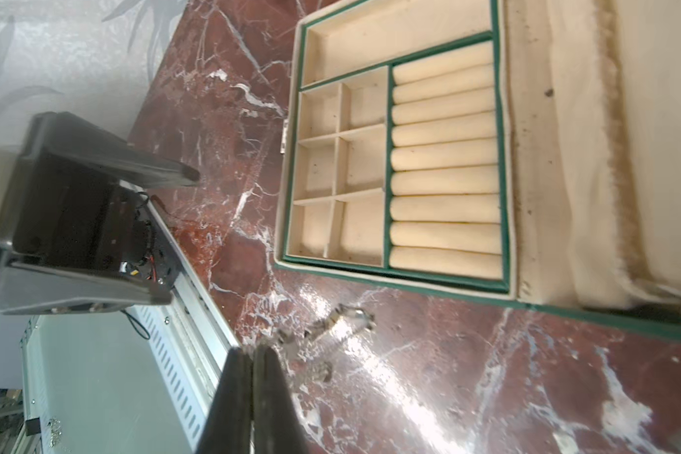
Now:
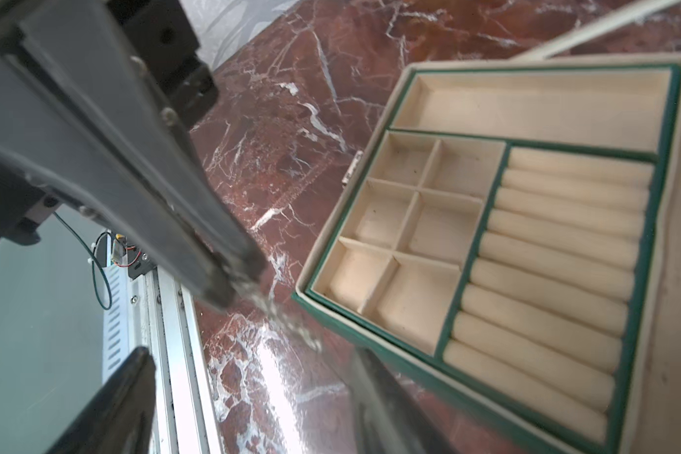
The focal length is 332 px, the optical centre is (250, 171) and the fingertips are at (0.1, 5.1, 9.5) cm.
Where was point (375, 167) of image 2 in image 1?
[301, 127]
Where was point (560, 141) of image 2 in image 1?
[427, 46]
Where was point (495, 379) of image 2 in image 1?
[428, 264]
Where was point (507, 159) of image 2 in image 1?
[392, 79]
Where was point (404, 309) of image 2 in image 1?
[357, 237]
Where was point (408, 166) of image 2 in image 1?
[327, 112]
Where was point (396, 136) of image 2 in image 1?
[308, 94]
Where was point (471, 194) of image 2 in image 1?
[375, 121]
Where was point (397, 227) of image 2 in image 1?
[332, 173]
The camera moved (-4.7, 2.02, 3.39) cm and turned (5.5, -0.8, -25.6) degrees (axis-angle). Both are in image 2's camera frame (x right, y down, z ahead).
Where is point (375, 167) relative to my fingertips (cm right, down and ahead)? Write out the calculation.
Match in image 1: (301, 127)
Lens distortion: small
Without the rotation = (301, 127) rotated by (-5.5, 0.8, 25.6) degrees = (312, 185)
Shift in x = 312 - 375 = -63 px
Pixels from centre = 312 - 250 = 62 px
Depth = (focal length * move right - pixels from centre * move ahead) / shift = (332 * (-4.7) - 62 * 3.39) / (-63) = (-1560.4 - 210.18) / (-63) = -1770.58 / (-63) = 28.1 cm
Right of the camera = (x - centre x) * depth / focal length = (375 - 250) * 28.1 / 332 = 10.6 cm
Down from the camera = (y - centre y) * depth / focal length = (167 - 171) * 28.1 / 332 = -0.3 cm
From the fingertips = (right, down, depth) - fingertips = (10.6, -0.3, 28.1) - (0.1, 5.1, 9.5) = (10.5, -5.4, 18.6) cm
Between the fingers? no
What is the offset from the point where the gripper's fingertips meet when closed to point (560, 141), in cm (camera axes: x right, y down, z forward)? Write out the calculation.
Match in image 1: (427, 46)
Lens distortion: small
Without the rotation = (427, 46) rotated by (-5.5, 0.8, 25.6) degrees = (459, 167)
Shift in x = 459 - 560 = -101 px
Pixels from centre = 459 - 250 = 209 px
Depth = (focal length * move right - pixels from centre * move ahead) / shift = (332 * (-4.7) - 209 * 3.39) / (-101) = (-1560.4 - 708.51) / (-101) = -2268.91 / (-101) = 22.5 cm
Right of the camera ~ 21.1 cm
Down from the camera ~ -1.9 cm
From the fingertips = (right, down, depth) - fingertips = (21.1, -1.9, 22.5) - (0.1, 5.1, 9.5) = (21.0, -7.0, 13.0) cm
Between the fingers? no
